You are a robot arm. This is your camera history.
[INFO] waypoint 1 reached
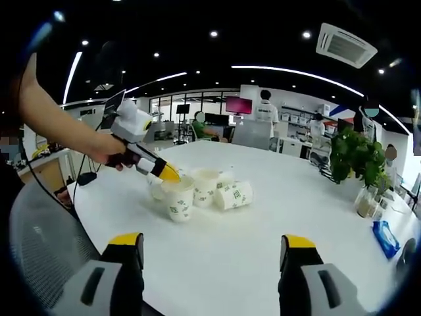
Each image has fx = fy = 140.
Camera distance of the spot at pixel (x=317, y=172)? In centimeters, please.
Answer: About 68.6 cm.
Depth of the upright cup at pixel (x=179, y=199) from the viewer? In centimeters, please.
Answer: About 26.2 cm.
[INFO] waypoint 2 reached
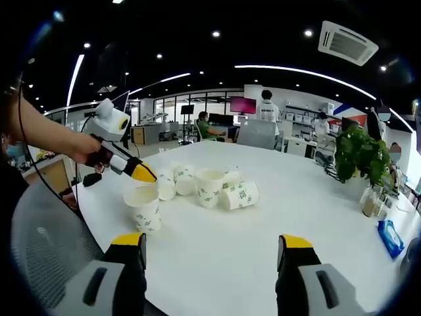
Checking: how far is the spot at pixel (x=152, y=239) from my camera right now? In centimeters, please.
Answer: About 23.1 cm.
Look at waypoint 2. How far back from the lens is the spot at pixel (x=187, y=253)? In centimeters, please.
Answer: About 21.2 cm.
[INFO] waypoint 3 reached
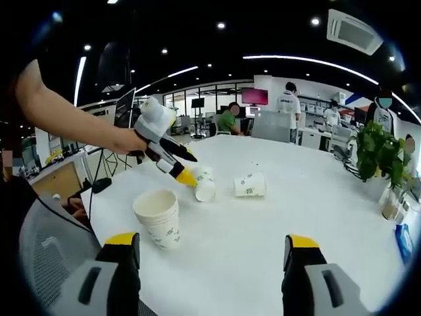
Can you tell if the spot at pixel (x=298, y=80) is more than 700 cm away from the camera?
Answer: No.
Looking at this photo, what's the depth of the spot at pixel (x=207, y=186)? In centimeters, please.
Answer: About 33.9 cm.
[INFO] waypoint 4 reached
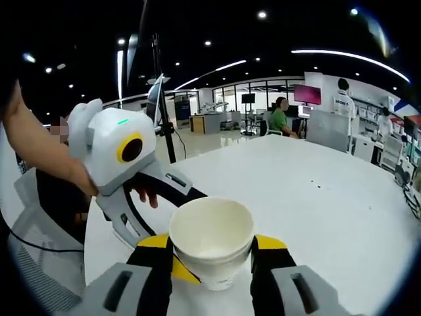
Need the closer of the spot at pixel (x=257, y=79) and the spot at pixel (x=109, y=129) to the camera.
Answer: The spot at pixel (x=109, y=129).
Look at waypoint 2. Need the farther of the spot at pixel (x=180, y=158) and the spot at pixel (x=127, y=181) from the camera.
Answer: The spot at pixel (x=180, y=158).
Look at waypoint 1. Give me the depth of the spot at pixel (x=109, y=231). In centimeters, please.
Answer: About 21.9 cm.
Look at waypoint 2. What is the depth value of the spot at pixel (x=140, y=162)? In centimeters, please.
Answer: About 25.7 cm.
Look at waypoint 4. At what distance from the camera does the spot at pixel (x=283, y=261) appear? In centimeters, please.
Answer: About 6.3 cm.
